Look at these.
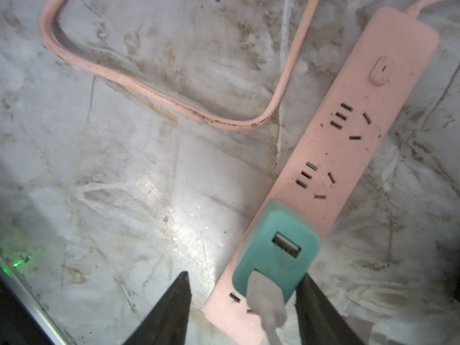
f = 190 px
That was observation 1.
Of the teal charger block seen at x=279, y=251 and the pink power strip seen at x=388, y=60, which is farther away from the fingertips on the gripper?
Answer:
The pink power strip.
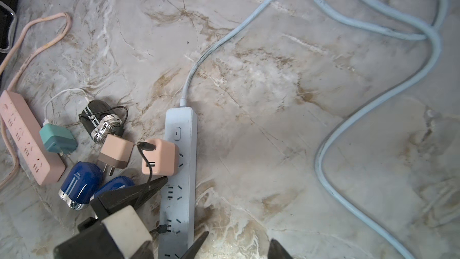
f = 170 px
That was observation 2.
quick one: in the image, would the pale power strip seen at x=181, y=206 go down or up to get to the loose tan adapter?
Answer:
Up.
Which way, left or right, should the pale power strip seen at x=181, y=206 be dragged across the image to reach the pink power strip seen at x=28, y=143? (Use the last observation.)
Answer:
Left.
